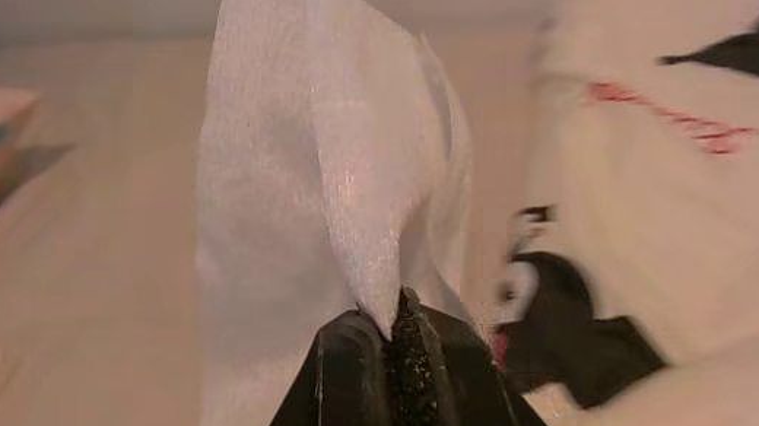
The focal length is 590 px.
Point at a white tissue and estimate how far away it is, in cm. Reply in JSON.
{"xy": [337, 150], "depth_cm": 10.0}
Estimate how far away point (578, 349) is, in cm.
38.1
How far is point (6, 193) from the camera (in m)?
0.761
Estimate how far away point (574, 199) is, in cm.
46.9
